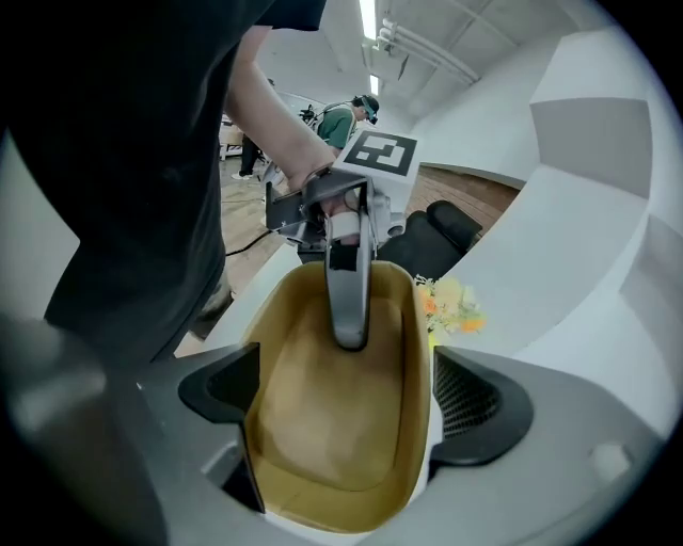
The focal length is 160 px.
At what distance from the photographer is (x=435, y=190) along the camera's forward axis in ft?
4.68

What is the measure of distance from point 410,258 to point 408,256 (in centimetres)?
2.2

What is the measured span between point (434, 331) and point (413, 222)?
738 millimetres

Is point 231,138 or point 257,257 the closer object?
point 257,257

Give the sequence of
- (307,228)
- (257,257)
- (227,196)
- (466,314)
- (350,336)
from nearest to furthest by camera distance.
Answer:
(350,336), (307,228), (466,314), (257,257), (227,196)

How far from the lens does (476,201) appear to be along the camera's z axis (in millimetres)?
825

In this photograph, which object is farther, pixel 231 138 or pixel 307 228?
pixel 231 138

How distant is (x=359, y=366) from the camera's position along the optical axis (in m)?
0.11

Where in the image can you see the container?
(326,422)

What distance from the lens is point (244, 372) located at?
0.07 metres

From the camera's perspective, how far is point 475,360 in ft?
0.21

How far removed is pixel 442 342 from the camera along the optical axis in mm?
416

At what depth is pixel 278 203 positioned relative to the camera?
0.487 feet

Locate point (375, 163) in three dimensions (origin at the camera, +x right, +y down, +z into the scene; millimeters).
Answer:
(25, -82, 111)

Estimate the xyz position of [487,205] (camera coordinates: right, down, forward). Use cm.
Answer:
(84.9, -37.5, 72.3)

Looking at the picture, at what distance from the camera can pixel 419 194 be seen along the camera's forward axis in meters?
1.79

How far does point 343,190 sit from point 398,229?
7.9 centimetres

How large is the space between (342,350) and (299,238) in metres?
0.11
